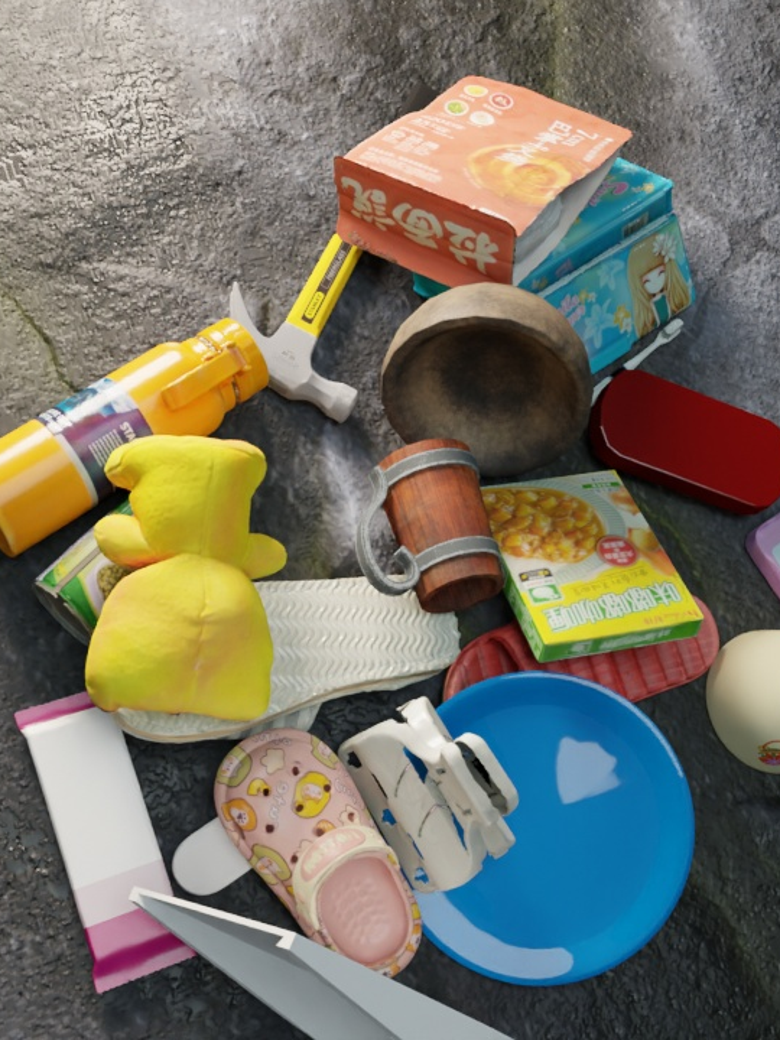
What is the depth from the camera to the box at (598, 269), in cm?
111.3
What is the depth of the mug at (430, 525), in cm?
98.9
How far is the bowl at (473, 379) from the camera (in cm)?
102.3
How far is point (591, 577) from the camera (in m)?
1.008
